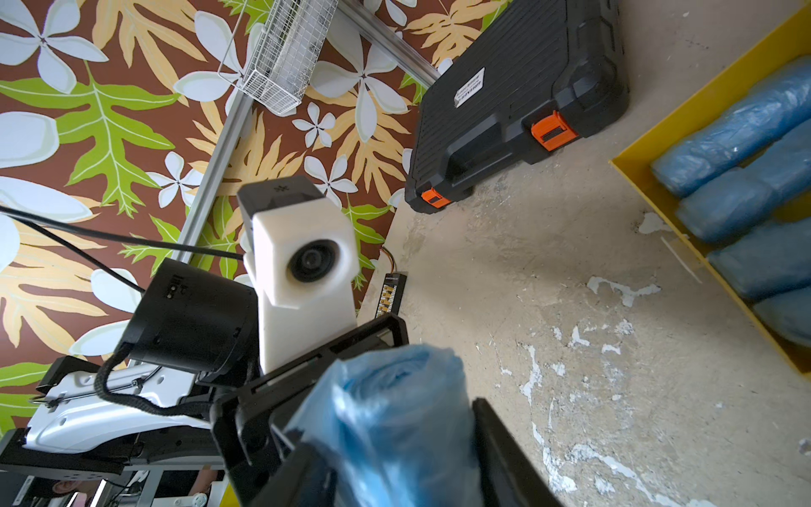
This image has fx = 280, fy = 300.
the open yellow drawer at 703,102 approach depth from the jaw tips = 19.4 centimeters
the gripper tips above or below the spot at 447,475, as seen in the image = above
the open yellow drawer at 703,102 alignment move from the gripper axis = right by 23.9 centimeters, up by 8.7 centimeters
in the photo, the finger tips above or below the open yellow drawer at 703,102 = below
